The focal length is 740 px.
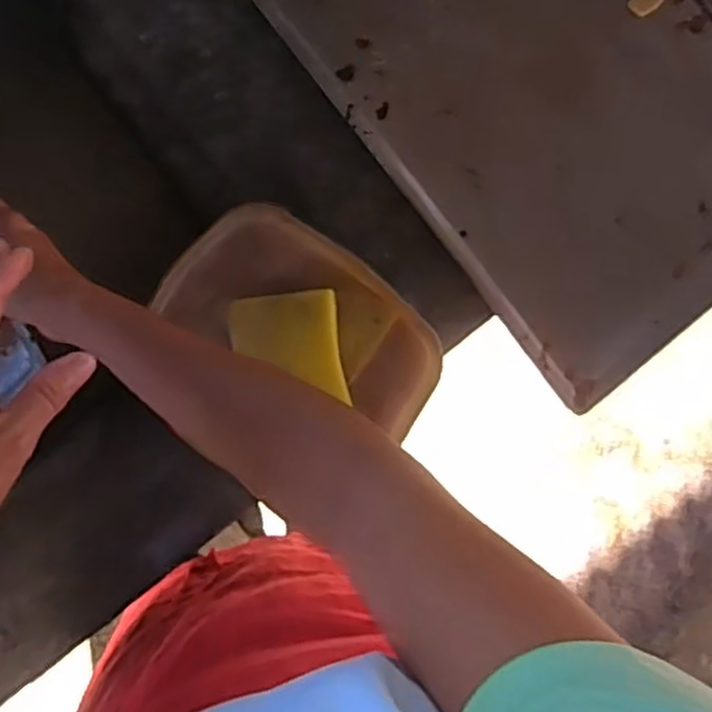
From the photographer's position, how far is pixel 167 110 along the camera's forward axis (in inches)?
23.67

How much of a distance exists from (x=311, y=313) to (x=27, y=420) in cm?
25.0

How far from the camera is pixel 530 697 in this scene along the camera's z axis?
0.806 ft

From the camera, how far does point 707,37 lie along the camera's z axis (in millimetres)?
638

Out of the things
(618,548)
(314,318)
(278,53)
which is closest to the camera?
(314,318)

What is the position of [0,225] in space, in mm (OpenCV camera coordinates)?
(-225, -83, 459)

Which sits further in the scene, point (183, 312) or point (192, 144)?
point (192, 144)

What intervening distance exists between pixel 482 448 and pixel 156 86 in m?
0.955

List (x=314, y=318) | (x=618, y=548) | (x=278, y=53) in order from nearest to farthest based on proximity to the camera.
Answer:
(x=314, y=318)
(x=278, y=53)
(x=618, y=548)

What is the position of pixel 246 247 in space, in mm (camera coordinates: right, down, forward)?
(-82, -82, 543)

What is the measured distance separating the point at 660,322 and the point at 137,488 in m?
0.445

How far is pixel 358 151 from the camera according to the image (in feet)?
1.957

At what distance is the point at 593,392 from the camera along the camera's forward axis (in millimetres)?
603

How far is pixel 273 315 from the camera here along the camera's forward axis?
54.3 centimetres

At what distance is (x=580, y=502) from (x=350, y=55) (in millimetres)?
1021

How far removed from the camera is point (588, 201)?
625mm

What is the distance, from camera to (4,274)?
0.338 metres

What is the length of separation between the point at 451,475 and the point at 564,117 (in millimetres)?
869

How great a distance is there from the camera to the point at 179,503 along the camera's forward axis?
60.7 centimetres

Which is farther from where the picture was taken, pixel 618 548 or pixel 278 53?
pixel 618 548

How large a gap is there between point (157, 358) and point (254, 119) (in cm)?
26.4

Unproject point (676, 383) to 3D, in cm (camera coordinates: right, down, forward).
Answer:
(60.2, 4.6, 141.5)

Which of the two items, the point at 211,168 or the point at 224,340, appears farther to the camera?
the point at 211,168
